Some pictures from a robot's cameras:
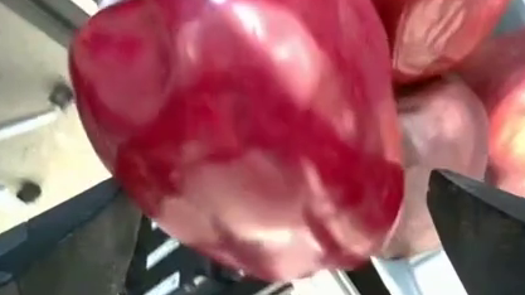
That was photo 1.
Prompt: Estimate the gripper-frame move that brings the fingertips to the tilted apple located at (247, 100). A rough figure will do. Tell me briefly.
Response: 1 cm left, 3 cm up and 2 cm back.

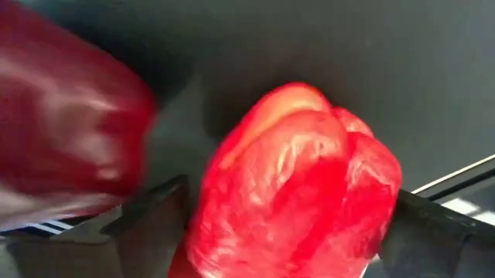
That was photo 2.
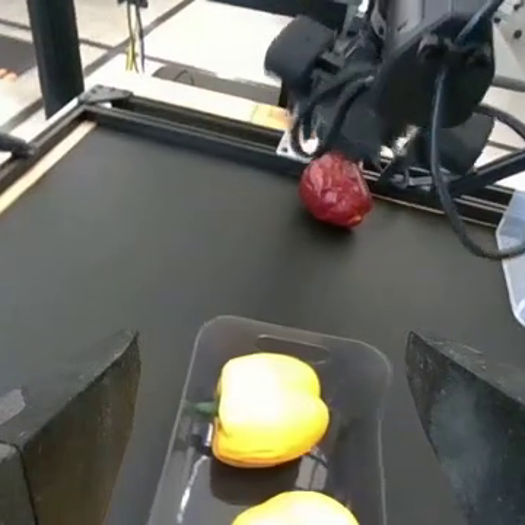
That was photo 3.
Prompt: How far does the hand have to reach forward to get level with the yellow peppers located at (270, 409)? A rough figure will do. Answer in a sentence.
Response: I'd say 16 cm.

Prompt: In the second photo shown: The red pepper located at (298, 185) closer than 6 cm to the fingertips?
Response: Yes.

